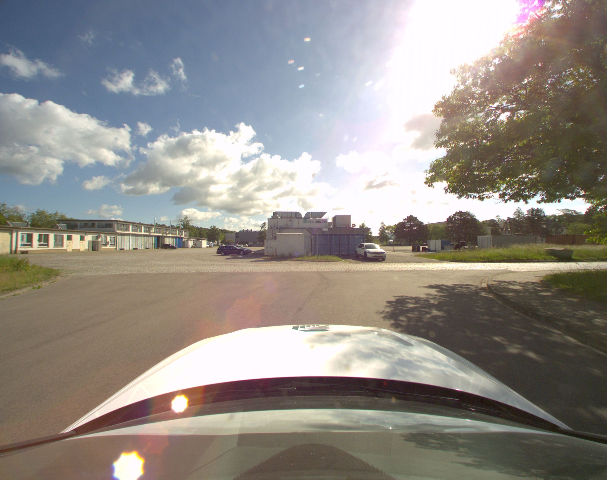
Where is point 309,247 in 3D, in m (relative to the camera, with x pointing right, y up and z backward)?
(0.18, -1.10, -28.52)

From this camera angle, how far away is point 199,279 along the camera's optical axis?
974cm

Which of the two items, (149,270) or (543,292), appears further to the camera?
(149,270)

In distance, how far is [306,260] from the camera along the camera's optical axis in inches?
852

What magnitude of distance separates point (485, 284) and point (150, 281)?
13.3 meters

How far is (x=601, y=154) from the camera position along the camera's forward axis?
26.1 ft

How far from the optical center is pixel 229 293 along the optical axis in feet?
22.6

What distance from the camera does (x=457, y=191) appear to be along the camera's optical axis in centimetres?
1071

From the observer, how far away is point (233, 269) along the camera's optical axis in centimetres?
1436

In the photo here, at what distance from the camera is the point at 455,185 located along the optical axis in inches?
357

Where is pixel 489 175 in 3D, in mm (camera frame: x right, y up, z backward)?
(6801, 2338, -8483)

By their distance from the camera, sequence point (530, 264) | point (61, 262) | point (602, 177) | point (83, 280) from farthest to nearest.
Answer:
point (61, 262)
point (530, 264)
point (83, 280)
point (602, 177)

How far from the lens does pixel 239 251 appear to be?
33.8 m

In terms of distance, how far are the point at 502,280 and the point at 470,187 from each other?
150 inches

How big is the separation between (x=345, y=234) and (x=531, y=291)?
20041 millimetres

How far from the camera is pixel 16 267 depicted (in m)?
12.6

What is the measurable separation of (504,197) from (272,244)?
2098 cm

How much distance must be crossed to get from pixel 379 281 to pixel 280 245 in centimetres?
1717

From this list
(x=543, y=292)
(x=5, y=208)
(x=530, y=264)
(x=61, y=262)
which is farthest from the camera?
(x=5, y=208)

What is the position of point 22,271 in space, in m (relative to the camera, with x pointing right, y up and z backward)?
(-13.90, -1.57, -11.06)

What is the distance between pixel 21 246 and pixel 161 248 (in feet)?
106

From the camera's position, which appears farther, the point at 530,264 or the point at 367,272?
the point at 530,264

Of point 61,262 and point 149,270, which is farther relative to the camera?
point 61,262
